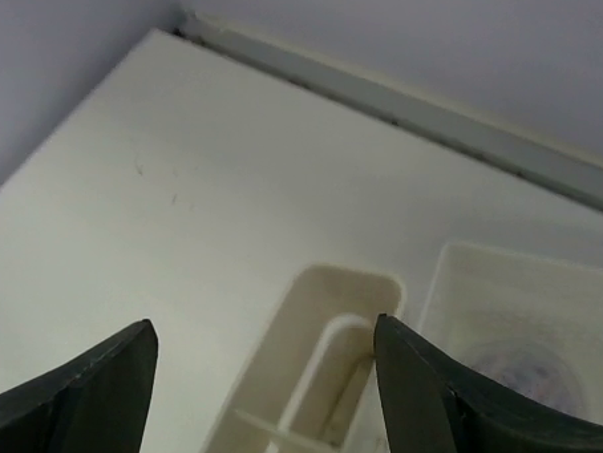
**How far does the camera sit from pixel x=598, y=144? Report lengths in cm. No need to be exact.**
33 cm

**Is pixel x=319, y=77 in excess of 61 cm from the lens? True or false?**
False

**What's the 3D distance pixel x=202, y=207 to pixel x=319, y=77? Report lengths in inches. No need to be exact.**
6 in

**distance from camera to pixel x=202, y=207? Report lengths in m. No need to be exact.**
0.40 m

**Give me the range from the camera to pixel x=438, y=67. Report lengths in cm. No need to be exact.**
38 cm

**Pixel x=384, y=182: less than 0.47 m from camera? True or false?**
True

